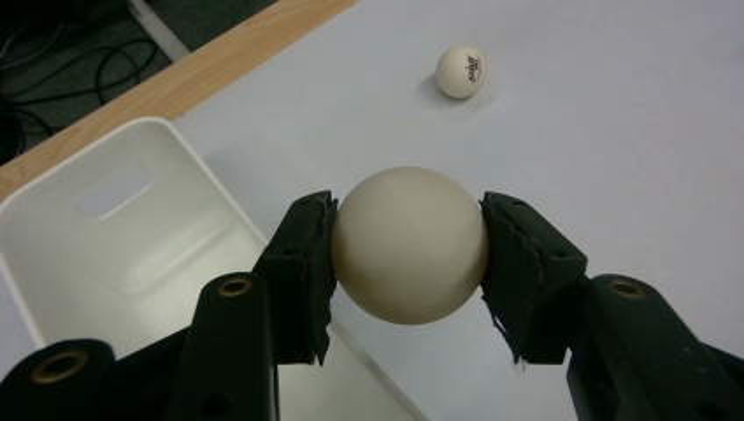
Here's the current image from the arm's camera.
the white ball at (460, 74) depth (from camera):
11 inches
